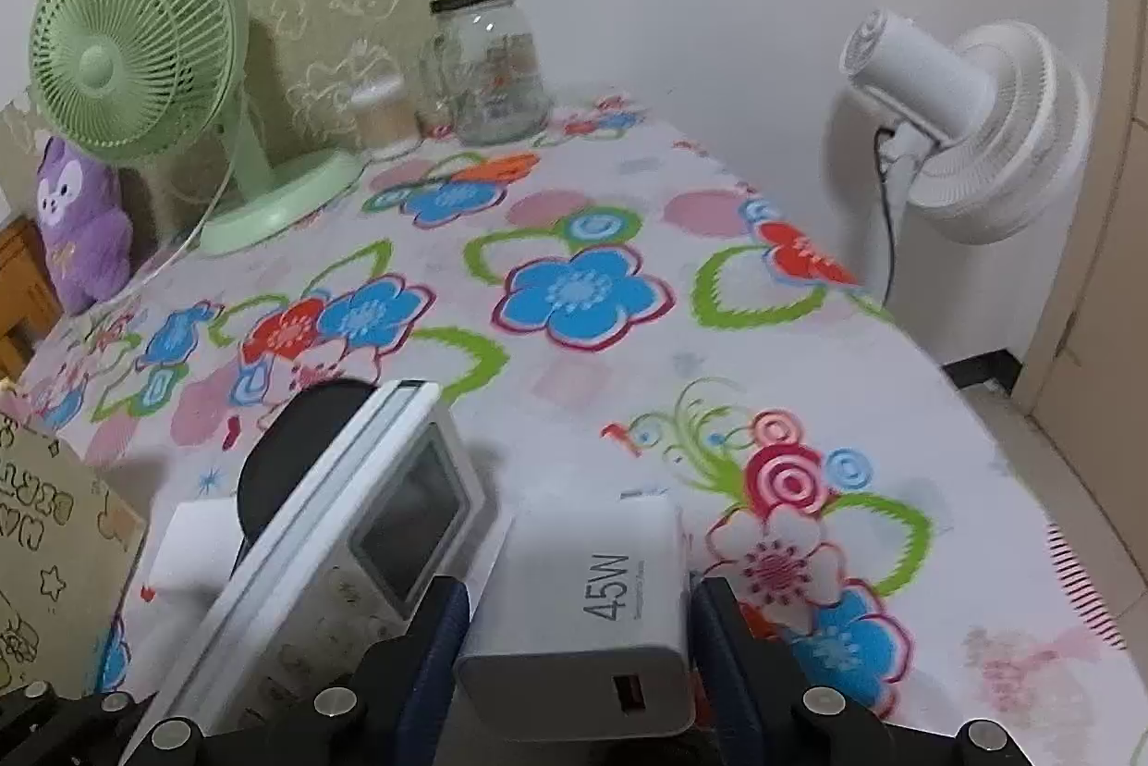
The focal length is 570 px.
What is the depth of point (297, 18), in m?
0.406
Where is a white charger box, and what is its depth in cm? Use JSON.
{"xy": [576, 643], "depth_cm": 9.9}
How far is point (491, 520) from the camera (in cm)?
18.2
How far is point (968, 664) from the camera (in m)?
0.122
